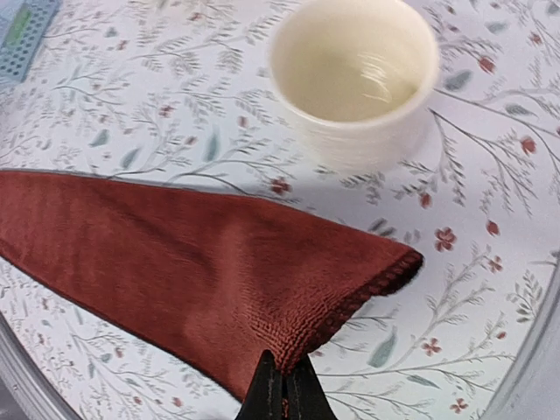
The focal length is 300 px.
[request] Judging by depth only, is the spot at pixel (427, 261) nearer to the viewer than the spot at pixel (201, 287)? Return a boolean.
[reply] True
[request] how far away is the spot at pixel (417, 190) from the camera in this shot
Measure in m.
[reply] 0.195
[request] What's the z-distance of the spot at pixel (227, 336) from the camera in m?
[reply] 0.211
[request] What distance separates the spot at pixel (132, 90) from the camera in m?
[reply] 0.277
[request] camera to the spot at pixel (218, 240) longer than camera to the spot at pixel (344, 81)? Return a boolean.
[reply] True
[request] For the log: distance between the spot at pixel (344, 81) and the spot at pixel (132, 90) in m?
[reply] 0.224
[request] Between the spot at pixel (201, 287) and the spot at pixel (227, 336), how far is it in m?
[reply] 0.044
